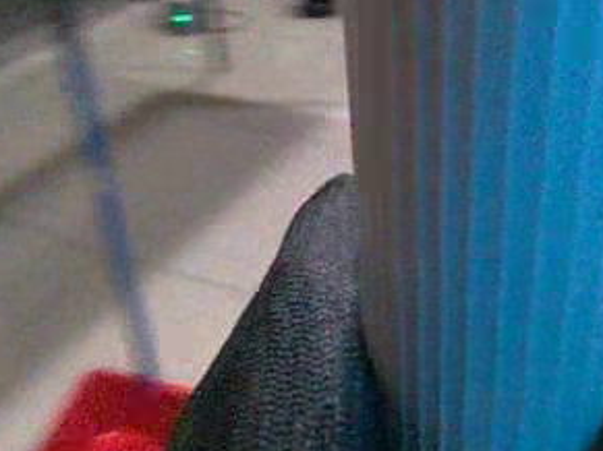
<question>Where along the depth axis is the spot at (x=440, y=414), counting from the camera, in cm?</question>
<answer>Roughly 6.3 cm.</answer>
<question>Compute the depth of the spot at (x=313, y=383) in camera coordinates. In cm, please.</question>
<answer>That's 6.6 cm.</answer>
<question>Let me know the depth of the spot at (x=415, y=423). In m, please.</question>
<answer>About 0.065 m from the camera.</answer>
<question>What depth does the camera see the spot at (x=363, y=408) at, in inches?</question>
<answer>Close to 2.6 in.</answer>
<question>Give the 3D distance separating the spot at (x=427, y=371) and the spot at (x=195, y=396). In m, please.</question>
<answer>approx 0.030 m</answer>
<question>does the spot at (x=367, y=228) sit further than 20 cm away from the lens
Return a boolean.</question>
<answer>False</answer>
